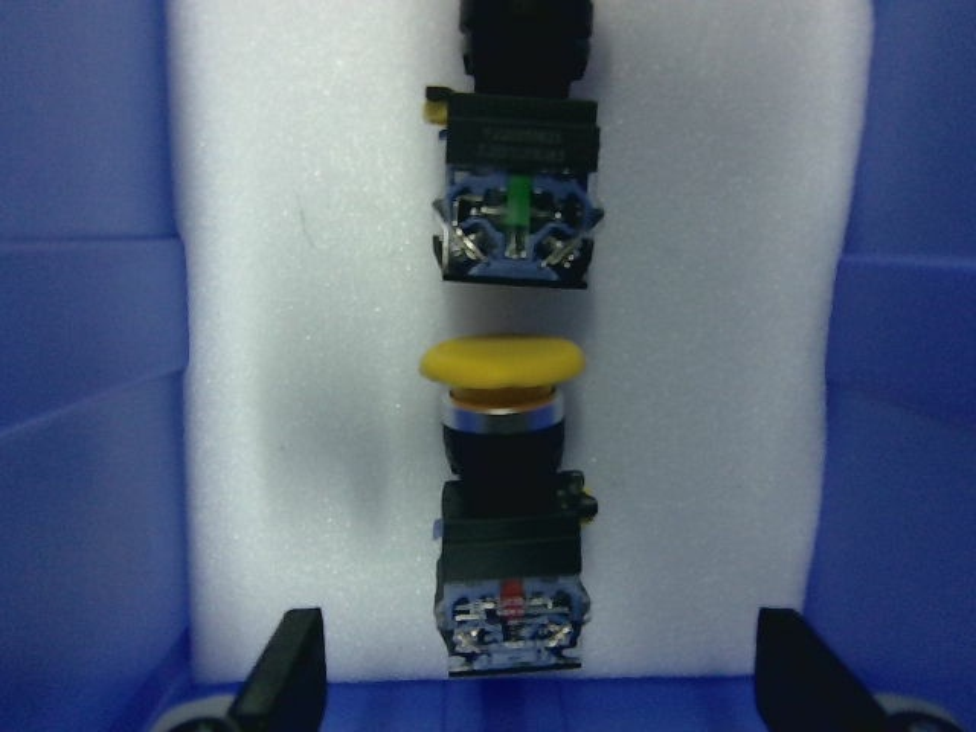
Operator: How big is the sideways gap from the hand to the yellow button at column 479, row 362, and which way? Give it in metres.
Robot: left: 0.015 metres
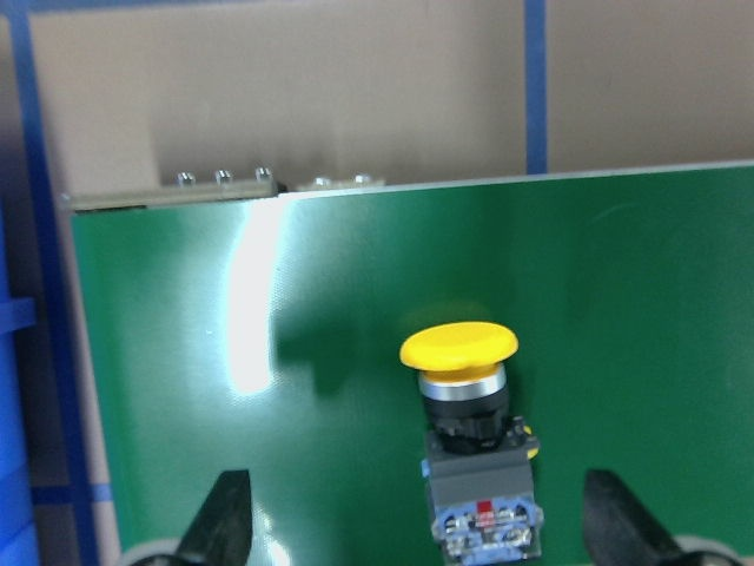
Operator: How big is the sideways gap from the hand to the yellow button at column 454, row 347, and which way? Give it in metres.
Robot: right: 0.015 metres
